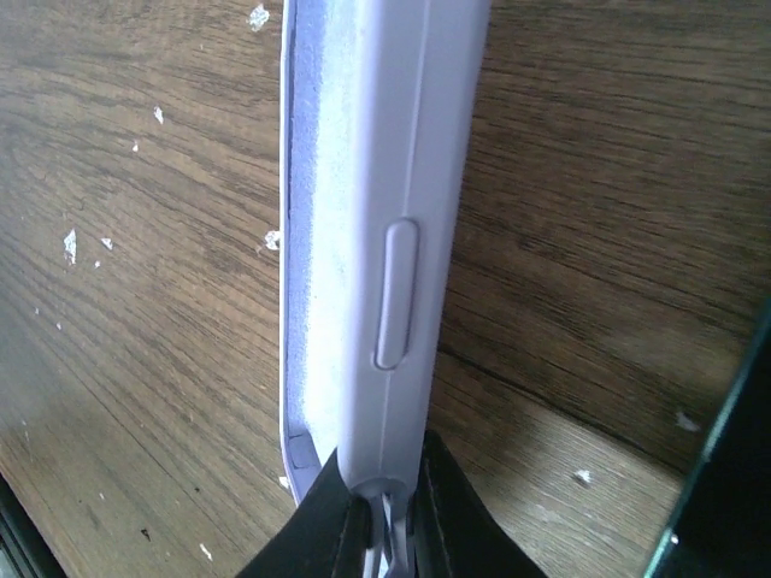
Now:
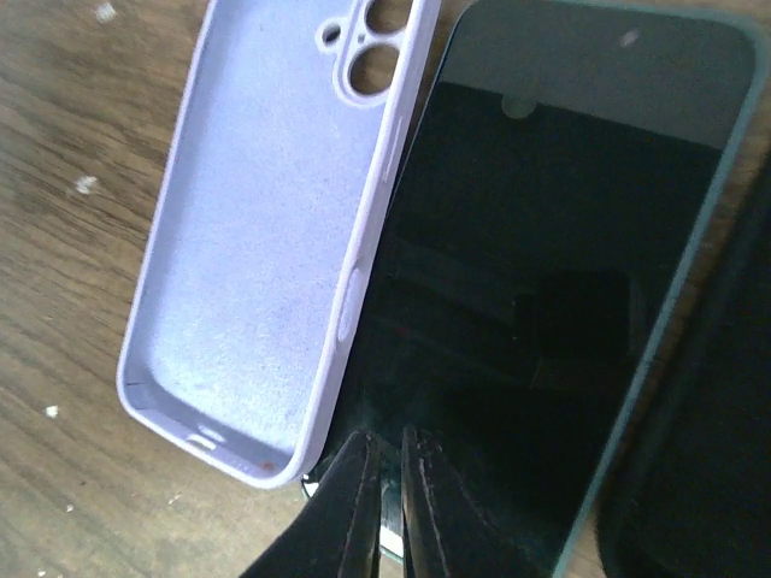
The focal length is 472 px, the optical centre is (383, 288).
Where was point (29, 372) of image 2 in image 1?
[255, 439]
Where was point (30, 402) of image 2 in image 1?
[262, 468]
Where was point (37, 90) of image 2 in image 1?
[205, 130]
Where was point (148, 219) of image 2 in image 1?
hidden
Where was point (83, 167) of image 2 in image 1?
[267, 219]
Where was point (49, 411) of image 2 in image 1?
[282, 481]
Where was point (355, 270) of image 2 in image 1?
moved
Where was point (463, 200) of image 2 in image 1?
out of view
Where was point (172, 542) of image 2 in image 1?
out of view
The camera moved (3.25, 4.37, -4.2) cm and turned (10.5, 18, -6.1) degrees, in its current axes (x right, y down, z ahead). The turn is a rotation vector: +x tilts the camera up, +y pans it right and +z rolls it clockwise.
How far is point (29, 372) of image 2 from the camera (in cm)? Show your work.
In image 1: (255, 439)
Lens distortion: small
Corrected for the turn = (255, 439) rotated by (-10.5, -18, 6.1) degrees = (27, 550)
Disparity in y = 550 - 372 = 178 px
Pixels from centre = 550 - 288 = 262 px
Depth = (focal length · move down - pixels from centre · move ahead) / disparity = (472 · 4.37 - 262 · (-4.2)) / 178 = (2062.64 - (-1100.4)) / 178 = 3163.04 / 178 = 17.8 cm
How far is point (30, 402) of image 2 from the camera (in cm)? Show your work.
In image 1: (262, 468)
Lens distortion: small
Corrected for the turn = (262, 468) rotated by (-10.5, -18, 6.1) degrees = (29, 590)
Disparity in y = 590 - 402 = 188 px
Pixels from centre = 590 - 288 = 302 px
Depth = (focal length · move down - pixels from centre · move ahead) / disparity = (472 · 4.37 - 302 · (-4.2)) / 188 = (2062.64 - (-1268.4)) / 188 = 3331.04 / 188 = 17.7 cm
